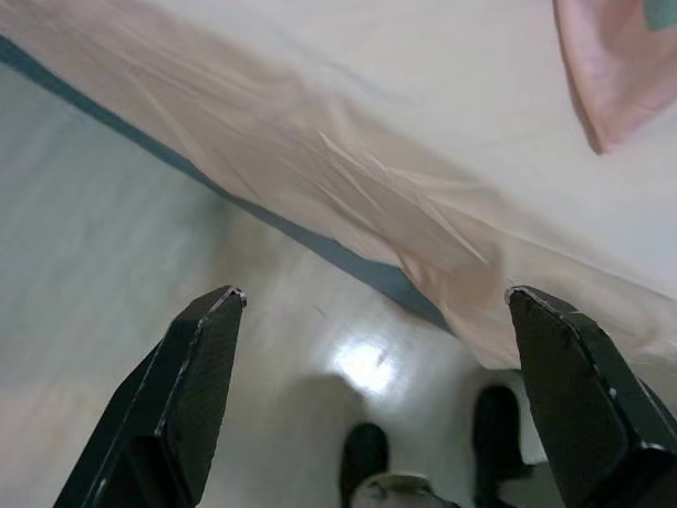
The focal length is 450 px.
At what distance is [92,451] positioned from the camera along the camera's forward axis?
66mm

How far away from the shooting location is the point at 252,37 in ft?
1.01

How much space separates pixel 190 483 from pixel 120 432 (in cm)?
1.8

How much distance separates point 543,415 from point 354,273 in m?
0.62

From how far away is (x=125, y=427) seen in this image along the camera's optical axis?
2.68 inches

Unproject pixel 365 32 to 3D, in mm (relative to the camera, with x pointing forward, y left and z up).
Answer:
(289, -18, 143)

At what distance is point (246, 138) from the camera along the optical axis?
40.6cm

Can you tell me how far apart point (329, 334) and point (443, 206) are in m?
0.42

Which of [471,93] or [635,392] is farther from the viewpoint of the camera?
[471,93]

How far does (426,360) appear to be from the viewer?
685mm

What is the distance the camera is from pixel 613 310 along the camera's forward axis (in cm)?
29.8

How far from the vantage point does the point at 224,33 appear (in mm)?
316

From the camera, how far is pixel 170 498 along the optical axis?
0.08m

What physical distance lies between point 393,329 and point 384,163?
0.42 metres

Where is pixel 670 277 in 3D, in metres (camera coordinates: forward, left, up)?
(0.262, -0.199, -0.014)

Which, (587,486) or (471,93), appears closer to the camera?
(587,486)

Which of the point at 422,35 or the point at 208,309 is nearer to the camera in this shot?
the point at 208,309
